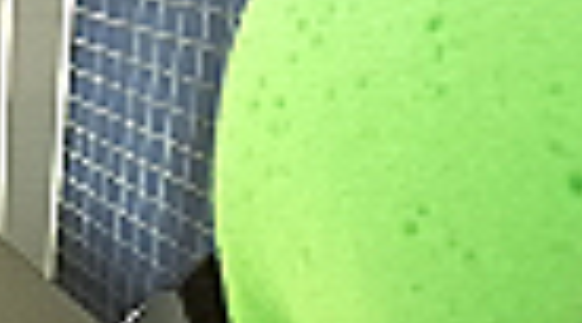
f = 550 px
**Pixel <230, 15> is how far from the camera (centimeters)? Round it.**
About 75cm.

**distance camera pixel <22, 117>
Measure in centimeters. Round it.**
105cm or so.

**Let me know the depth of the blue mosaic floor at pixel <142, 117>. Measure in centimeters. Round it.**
It's roughly 92cm from the lens.

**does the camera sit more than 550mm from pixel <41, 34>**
yes

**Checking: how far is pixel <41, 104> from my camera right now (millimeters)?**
Maybe 1063mm.

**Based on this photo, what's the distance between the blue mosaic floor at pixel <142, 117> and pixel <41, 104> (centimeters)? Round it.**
27cm

